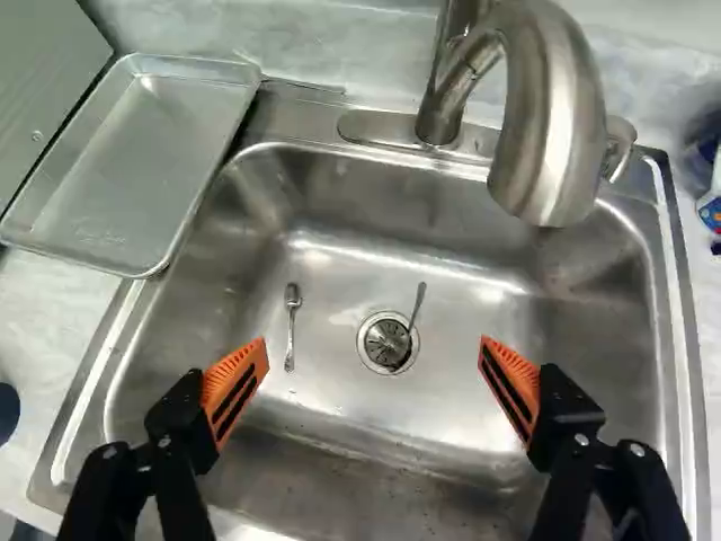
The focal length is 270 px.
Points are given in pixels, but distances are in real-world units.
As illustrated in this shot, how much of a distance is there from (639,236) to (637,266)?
0.038 meters

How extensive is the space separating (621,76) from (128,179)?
60.6cm

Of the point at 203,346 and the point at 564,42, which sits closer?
the point at 564,42

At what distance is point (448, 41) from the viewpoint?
22.8cm

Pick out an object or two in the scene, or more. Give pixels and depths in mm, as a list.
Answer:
- round drain [385,342]: 477 mm
- rectangular steel sink [339,423]: 437 mm

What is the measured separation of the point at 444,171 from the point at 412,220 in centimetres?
10.1

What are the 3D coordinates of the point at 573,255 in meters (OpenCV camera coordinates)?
(0.269, -0.036, 0.351)

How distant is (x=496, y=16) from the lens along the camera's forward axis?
0.496 ft

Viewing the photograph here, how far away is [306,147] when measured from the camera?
34.9 centimetres

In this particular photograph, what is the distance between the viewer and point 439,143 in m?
0.326

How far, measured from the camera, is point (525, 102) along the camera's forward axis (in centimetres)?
12.1

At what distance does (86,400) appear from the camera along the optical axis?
0.844 feet

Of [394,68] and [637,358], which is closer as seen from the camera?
[637,358]

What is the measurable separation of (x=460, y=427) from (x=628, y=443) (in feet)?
1.209

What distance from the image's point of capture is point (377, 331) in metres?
0.481

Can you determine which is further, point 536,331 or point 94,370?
point 536,331

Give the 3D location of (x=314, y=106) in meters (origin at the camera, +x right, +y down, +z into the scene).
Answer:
(-0.076, -0.240, 0.364)

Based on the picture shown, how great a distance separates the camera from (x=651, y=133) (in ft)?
1.107
